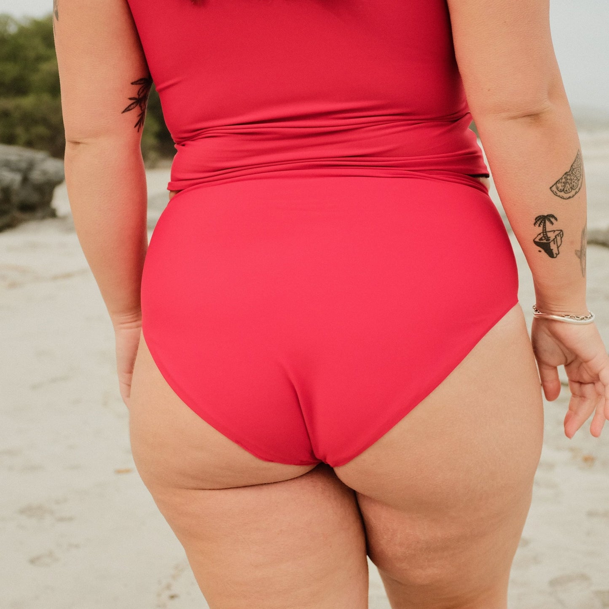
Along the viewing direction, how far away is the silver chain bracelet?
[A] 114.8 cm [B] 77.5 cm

A

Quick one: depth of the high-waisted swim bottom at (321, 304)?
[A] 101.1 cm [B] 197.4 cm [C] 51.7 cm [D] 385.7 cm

A

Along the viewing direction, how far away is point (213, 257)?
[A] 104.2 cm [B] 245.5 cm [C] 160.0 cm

A

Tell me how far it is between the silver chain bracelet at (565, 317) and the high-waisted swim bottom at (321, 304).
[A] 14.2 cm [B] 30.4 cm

B

